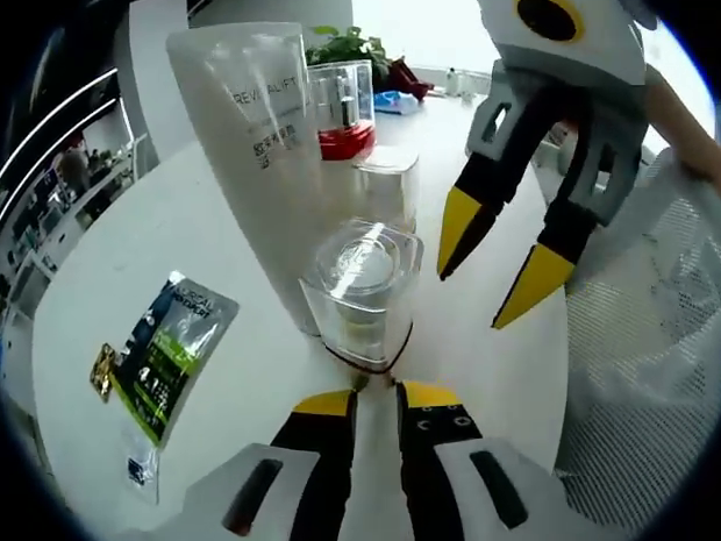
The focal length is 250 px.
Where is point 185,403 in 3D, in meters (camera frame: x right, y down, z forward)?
(-0.143, 0.107, 0.140)

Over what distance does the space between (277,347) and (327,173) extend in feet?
0.435

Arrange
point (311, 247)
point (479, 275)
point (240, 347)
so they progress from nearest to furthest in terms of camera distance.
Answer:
point (311, 247) < point (240, 347) < point (479, 275)

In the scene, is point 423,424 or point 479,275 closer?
point 423,424

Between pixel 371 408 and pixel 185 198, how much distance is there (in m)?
0.477

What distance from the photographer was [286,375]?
0.160 meters

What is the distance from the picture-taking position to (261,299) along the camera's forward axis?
0.206 m

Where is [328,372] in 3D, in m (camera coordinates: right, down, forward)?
(-0.023, 0.071, 0.160)

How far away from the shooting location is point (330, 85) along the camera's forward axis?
89 millimetres

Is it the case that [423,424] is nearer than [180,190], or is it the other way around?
[423,424]

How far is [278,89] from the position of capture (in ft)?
0.207

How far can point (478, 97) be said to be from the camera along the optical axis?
1051 millimetres

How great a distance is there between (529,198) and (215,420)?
449 mm

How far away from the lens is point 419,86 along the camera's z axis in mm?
722

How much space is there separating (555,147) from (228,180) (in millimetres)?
1820

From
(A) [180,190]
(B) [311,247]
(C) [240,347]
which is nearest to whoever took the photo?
(B) [311,247]

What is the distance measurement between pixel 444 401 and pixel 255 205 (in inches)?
3.66

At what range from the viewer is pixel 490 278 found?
203 millimetres

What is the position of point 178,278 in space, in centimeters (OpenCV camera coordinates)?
(-21.2, 0.9, 22.9)

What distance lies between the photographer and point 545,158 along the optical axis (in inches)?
46.49

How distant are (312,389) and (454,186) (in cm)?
15.3

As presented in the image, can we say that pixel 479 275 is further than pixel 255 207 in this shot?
Yes

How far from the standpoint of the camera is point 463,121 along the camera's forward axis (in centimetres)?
58.2
